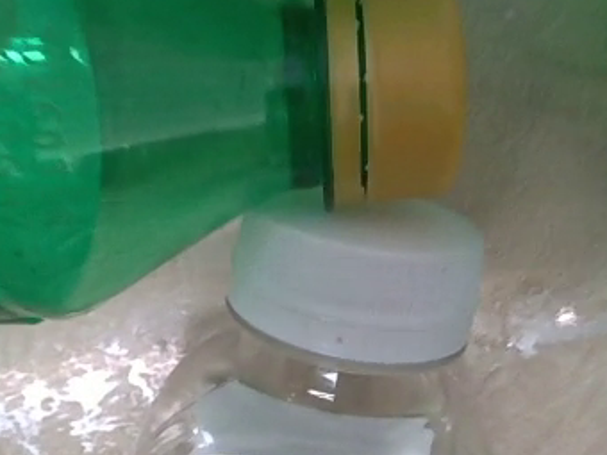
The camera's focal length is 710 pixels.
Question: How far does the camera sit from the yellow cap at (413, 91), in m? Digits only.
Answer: 0.09

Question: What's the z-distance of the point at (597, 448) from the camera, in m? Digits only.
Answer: 0.15

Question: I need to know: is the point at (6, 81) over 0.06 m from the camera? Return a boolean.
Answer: True

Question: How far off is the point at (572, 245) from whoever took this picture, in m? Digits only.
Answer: 0.14

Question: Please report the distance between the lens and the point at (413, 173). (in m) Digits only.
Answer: 0.09

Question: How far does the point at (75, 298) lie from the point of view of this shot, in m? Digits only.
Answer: 0.10

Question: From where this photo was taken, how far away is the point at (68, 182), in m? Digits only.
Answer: 0.08

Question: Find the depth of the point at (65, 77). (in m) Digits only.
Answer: 0.08

